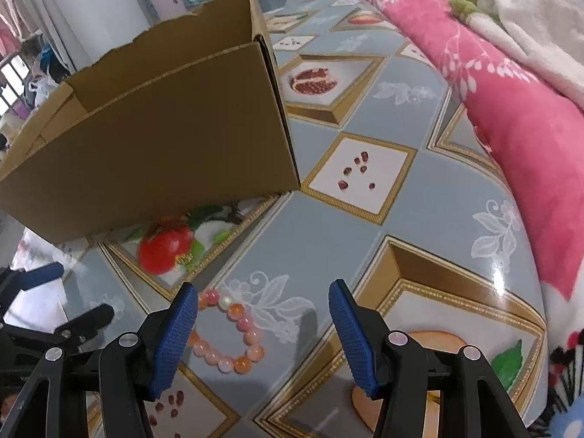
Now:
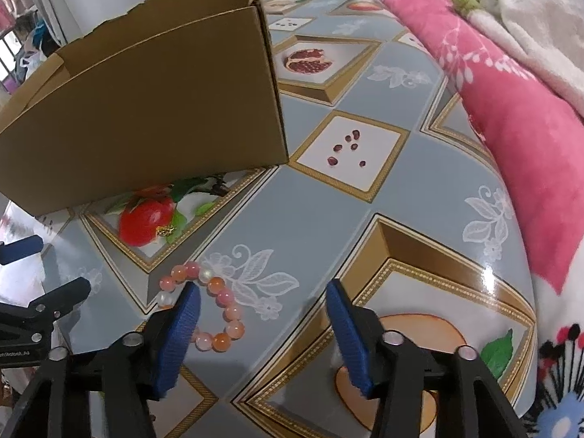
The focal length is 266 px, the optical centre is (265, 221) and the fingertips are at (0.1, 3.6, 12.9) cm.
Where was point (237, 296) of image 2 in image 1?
[256, 321]
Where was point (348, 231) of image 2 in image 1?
[360, 255]
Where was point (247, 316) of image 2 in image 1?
[266, 340]
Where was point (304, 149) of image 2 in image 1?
[315, 173]
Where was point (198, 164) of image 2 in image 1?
[212, 192]
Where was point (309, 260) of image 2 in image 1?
[323, 282]
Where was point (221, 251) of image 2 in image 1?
[240, 278]
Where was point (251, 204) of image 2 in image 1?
[267, 231]
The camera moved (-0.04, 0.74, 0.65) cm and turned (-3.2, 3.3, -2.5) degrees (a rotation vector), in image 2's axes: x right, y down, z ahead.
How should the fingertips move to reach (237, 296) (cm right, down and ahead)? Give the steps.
Same point in image 1: (256, 321)
Lens distortion: small
Without the rotation = (256, 321) rotated by (3.2, -3.3, 2.5) degrees = (237, 304)
Disparity in y = 304 - 296 = 8 px, too small to triangulate
Depth ≈ 14.3 cm
Right of the camera = (x - centre x) * depth / focal length = (237 - 265) * 14.3 / 266 = -1.5 cm
Down from the camera = (y - centre y) * depth / focal length = (296 - 221) * 14.3 / 266 = 4.0 cm
From the fingertips = (right, down, depth) - fingertips = (-1.5, 4.0, 14.3) - (0.1, 3.6, 12.9) = (-1.6, 0.4, 1.4) cm
Between the fingers? maybe
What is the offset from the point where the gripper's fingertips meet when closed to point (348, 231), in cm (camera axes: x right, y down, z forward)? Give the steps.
Same point in image 1: (360, 255)
Lens distortion: small
Without the rotation = (360, 255) rotated by (3.2, -3.3, 2.5) degrees = (341, 243)
Disparity in y = 243 - 231 = 12 px
Pixels from centre = 243 - 221 = 22 px
Depth = (focal length * move down - pixels from centre * move ahead) / disparity = (266 * 0.74 - 22 * 0.65) / 12 = (196.84 - 14.3) / 12 = 182.54 / 12 = 15.2 cm
Right of the camera ≈ 4.9 cm
Down from the camera ≈ 0.6 cm
From the fingertips = (right, down, depth) - fingertips = (4.9, 0.6, 15.2) - (0.1, 3.6, 12.9) = (4.8, -3.0, 2.3) cm
Between the fingers? no
